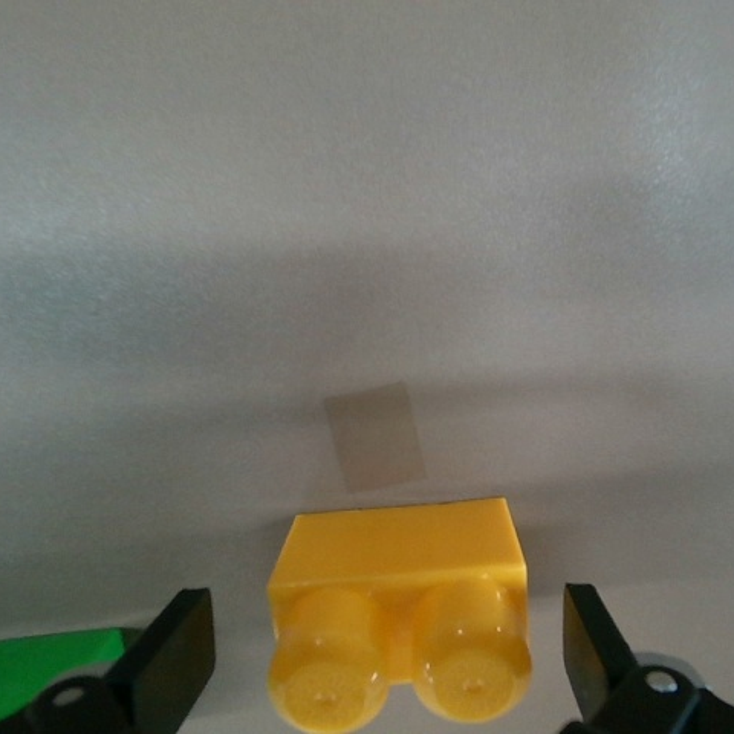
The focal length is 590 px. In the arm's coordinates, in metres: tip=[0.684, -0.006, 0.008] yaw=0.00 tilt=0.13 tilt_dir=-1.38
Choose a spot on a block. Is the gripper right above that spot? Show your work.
Block: pixel (396, 613)
Going straight down, the gripper lands at: (391, 597)
Offset right in the picture: about 0.002 m
Offset up in the picture: about 0.004 m
Picture right, in the arm's axes = (cos(yaw), sin(yaw)) = (cos(0.00), sin(0.00)) = (1.000, 0.000)
Picture up, in the arm's axes = (-sin(yaw), cos(yaw)) = (0.000, 1.000)
Move = offset right * picture right + offset up * picture up = 0.002 * (1.000, 0.000) + 0.004 * (0.000, 1.000) = (0.002, 0.004) m
Goal = tip + move = (0.684, -0.006) + (0.002, 0.004) = (0.686, -0.002) m
Distance to move = sqrt(0.002^2 + 0.004^2) = 0.004 m
Lined up (within 0.02 m)? 0.004 < 0.02, so yes
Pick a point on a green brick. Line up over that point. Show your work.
Green brick: pixel (26, 673)
Going straight down, the gripper lands at: (391, 597)
Offset right in the picture: about -0.108 m
Offset up in the picture: about -0.026 m
Picture right, in the arm's axes = (cos(yaw), sin(yaw)) = (cos(0.00), sin(0.00)) = (1.000, 0.000)
Picture up, in the arm's axes = (-sin(yaw), cos(yaw)) = (0.000, 1.000)
Move = offset right * picture right + offset up * picture up = -0.108 * (1.000, 0.000) + (-0.026) * (0.000, 1.000) = (-0.108, -0.026) m
Goal = tip + move = (0.684, -0.006) + (-0.108, -0.026) = (0.576, -0.032) m
Distance to move = sqrt((-0.108)^2 + (-0.026)^2) = 0.111 m
Lined up already (within 0.02 m)? 0.111 >= 0.02, so no
